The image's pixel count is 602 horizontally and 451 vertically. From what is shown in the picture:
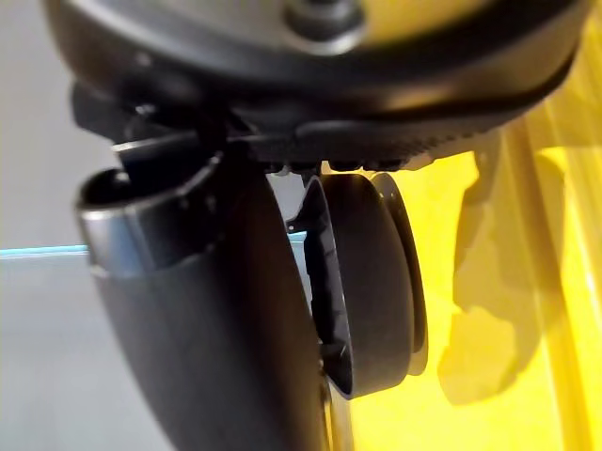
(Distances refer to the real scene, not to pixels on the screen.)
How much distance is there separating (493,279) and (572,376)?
0.038 meters

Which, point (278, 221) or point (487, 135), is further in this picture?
point (487, 135)

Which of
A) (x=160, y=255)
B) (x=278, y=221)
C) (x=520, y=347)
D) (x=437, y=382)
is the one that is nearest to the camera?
(x=160, y=255)

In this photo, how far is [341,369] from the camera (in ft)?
0.552

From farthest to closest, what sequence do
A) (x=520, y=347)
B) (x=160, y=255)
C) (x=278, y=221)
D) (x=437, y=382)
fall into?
(x=437, y=382), (x=520, y=347), (x=278, y=221), (x=160, y=255)

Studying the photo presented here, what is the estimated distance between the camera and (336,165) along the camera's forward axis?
10.5 centimetres

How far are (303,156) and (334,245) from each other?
95mm

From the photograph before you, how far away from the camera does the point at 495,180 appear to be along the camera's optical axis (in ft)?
0.342

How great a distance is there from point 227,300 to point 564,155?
100 millimetres

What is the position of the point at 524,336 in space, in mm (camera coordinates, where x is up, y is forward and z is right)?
(-38, 100, 77)

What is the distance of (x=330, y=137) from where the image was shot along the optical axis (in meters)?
0.062

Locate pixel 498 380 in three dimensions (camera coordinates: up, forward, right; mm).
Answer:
(-60, 113, 76)

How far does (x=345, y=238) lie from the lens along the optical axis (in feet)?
0.526

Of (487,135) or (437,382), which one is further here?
(437,382)

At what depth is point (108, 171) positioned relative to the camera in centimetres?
5.5

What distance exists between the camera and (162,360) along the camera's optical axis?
49mm

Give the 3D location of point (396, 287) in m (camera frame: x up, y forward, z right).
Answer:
(-0.032, 0.160, 0.050)

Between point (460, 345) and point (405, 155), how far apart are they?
0.344 feet

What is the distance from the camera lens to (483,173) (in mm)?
109

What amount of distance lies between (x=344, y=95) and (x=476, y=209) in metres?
0.089

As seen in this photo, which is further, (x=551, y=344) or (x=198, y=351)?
(x=551, y=344)

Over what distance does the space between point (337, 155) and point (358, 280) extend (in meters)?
0.099

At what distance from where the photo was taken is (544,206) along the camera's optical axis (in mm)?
88
